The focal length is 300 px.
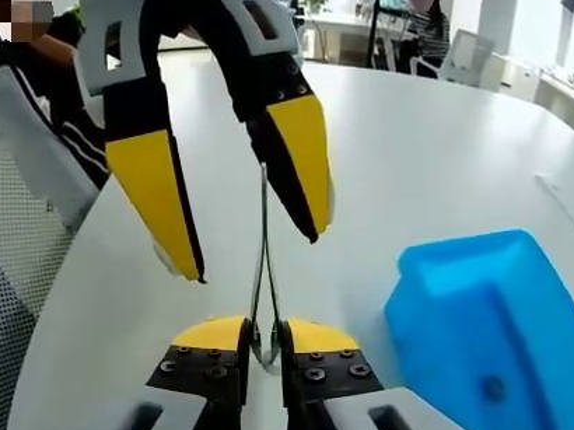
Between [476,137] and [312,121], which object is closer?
[312,121]

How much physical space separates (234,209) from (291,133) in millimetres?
156

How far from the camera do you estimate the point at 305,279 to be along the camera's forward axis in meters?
0.197

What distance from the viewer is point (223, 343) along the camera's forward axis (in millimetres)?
87

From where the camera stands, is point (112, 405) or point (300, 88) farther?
point (300, 88)

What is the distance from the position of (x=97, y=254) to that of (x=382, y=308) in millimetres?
209

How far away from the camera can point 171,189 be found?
79 millimetres

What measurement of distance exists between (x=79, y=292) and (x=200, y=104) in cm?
32.9

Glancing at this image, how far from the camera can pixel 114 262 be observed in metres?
0.188

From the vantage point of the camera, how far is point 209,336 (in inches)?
3.61

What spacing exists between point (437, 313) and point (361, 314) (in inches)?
2.57

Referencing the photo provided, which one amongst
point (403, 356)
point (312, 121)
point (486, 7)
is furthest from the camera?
point (486, 7)

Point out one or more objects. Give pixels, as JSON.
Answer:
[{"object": "container", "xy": [503, 355]}, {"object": "single washer", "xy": [494, 387]}]

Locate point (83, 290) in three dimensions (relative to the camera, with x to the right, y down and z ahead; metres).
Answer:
(-0.139, 0.057, 0.165)

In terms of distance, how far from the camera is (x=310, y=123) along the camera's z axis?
0.098 m

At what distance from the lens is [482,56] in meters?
1.557

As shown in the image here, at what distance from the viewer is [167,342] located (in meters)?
0.152

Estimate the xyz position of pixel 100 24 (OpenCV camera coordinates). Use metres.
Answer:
(-0.071, -0.071, 0.079)
